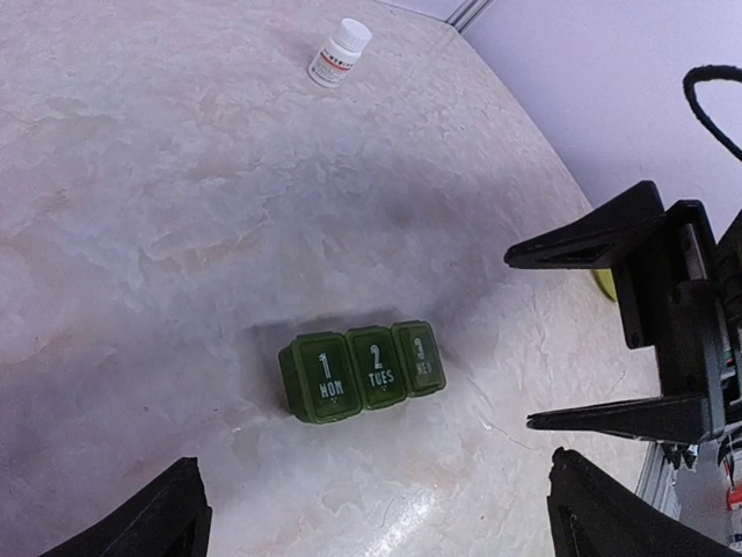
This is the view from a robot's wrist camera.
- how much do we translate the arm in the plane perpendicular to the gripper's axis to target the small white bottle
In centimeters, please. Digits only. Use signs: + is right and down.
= -2.7, -11.9
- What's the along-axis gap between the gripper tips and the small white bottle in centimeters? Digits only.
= 28.8
